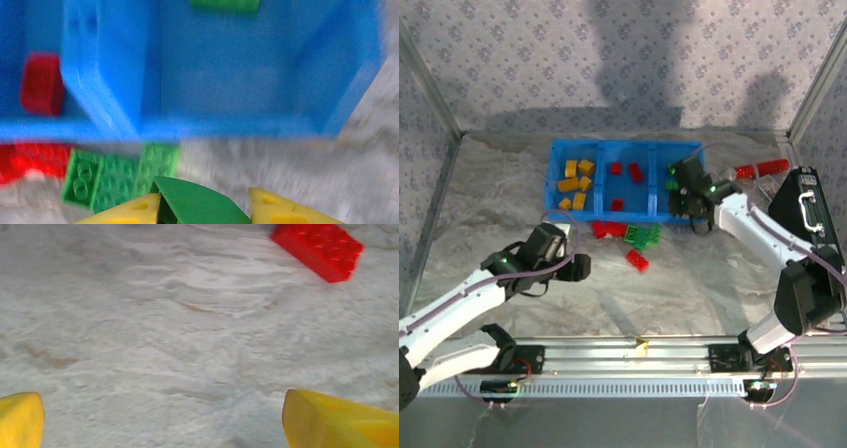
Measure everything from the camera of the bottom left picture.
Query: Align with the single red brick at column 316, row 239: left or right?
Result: Right.
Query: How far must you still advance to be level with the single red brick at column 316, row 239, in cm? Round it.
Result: 14 centimetres.
